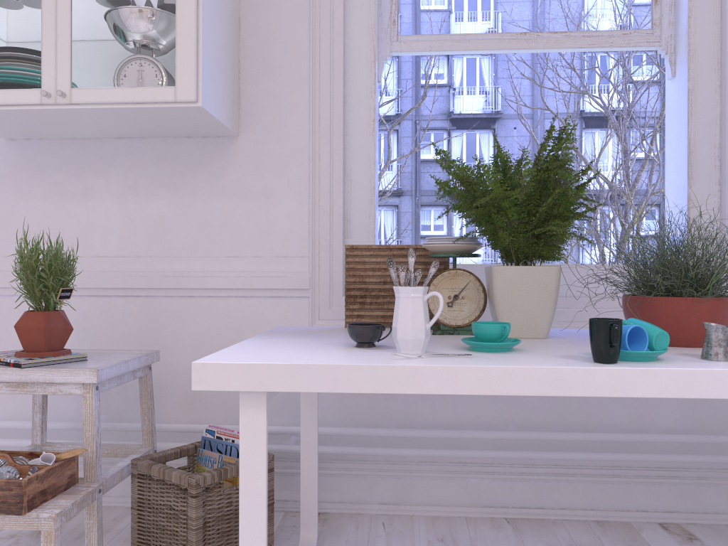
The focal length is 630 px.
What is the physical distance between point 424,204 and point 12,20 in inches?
155

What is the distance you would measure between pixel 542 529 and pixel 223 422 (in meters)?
1.07

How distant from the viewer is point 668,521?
1.96m

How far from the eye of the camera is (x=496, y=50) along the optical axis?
2.20 m

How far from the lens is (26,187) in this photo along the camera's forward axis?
7.16 ft

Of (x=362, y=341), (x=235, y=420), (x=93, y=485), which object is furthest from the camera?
(x=235, y=420)

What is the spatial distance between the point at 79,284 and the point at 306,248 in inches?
30.9

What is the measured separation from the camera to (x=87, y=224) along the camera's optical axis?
2167 mm

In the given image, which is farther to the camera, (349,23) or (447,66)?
(447,66)

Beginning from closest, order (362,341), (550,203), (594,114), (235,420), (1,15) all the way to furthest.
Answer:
(362,341) → (550,203) → (1,15) → (235,420) → (594,114)

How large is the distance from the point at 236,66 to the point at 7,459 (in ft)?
4.42

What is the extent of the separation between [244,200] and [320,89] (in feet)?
1.47

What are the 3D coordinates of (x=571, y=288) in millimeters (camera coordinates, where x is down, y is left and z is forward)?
(51, -686, 2088)

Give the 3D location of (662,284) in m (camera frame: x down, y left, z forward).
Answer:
(0.02, -0.64, 1.35)

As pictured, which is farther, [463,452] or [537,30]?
[537,30]

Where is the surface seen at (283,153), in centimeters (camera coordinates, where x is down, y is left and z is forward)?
(-40, 27, 212)

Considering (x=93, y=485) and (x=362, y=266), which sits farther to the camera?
(x=362, y=266)

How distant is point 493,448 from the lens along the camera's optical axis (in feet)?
6.79

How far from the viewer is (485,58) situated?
5377 millimetres

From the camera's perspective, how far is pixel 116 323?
7.08ft

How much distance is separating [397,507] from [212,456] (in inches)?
24.6

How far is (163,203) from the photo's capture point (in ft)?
7.05

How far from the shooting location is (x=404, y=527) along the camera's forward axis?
1.92 m
